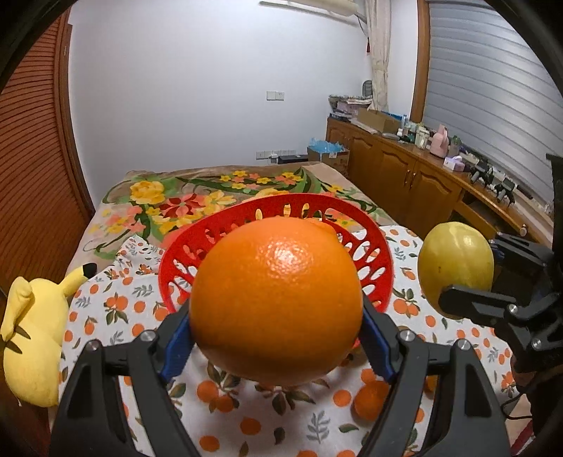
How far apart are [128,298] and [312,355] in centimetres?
30.8

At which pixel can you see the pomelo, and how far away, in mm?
(456, 269), 92 mm

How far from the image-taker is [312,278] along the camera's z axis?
70mm

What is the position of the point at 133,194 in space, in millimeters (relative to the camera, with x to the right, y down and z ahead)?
(-763, -204, 932)

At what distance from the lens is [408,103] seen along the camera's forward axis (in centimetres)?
142.3

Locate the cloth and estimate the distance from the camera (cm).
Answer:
[246,415], 15.9 cm

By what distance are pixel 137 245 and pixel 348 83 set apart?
7.744 ft

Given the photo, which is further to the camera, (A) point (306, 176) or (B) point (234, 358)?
(A) point (306, 176)

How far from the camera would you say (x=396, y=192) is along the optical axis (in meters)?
1.41

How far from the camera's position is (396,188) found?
1.40m

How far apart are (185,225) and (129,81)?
155.6 cm

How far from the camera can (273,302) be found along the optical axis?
65 mm

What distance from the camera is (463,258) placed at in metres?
0.09

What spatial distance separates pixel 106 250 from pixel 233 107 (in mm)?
1633

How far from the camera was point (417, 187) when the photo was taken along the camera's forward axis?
48.05 inches

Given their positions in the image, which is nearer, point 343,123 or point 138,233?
point 138,233

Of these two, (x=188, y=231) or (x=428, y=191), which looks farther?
(x=428, y=191)

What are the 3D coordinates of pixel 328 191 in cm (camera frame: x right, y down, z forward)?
(26.3, -22.4, 112.4)

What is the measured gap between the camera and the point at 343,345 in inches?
2.90
